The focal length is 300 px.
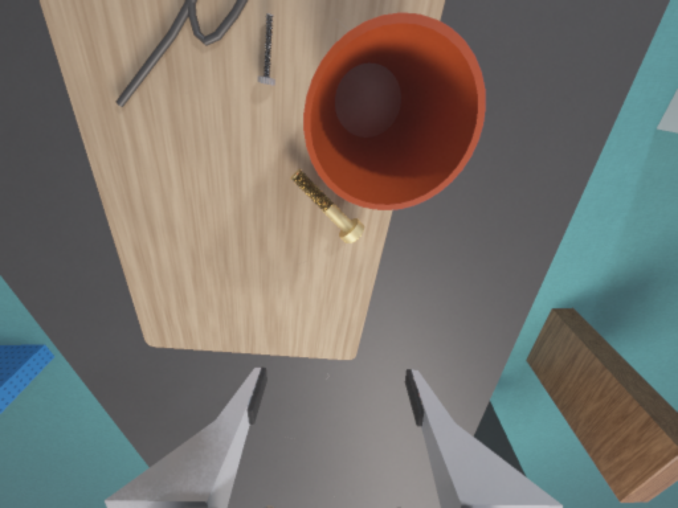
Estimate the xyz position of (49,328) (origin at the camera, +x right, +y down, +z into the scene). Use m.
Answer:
(-0.327, 0.084, 0.334)

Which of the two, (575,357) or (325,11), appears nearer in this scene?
(325,11)

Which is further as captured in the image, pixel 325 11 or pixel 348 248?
pixel 348 248

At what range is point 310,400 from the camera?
1.379ft

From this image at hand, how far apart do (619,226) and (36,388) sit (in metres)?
3.26

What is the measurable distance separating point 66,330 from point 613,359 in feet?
5.92

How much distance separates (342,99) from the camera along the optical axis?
21.3 centimetres

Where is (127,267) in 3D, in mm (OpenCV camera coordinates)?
(-208, 14, 291)

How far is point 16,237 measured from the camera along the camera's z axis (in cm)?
27.2

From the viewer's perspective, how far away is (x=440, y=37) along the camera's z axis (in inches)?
4.47

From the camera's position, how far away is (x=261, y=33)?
7.67 inches

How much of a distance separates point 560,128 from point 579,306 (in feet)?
5.72

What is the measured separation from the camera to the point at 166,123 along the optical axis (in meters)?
0.22

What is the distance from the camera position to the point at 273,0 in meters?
0.19

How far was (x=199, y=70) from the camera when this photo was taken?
0.20m

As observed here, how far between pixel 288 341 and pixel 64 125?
281mm

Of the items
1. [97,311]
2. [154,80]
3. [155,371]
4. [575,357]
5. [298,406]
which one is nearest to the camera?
[154,80]
